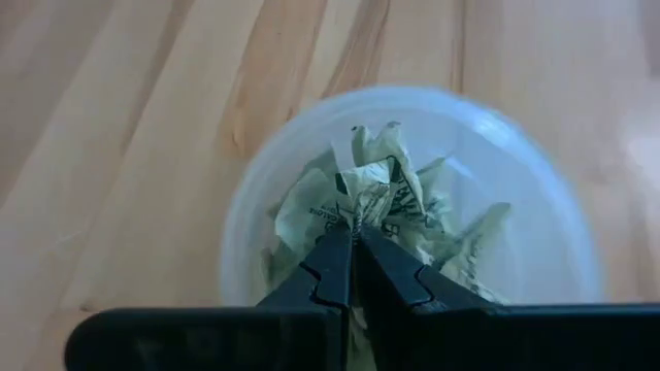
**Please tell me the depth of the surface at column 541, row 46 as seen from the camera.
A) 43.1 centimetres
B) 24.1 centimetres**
B)

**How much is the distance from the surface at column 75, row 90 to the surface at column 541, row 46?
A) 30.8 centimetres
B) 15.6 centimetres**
A)

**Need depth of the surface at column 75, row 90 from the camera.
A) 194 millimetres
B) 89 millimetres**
A)

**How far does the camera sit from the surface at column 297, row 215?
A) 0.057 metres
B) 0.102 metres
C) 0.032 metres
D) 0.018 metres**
B)

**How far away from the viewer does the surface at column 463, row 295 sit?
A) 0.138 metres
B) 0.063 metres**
B)

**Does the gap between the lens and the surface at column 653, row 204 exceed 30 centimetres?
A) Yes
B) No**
B)

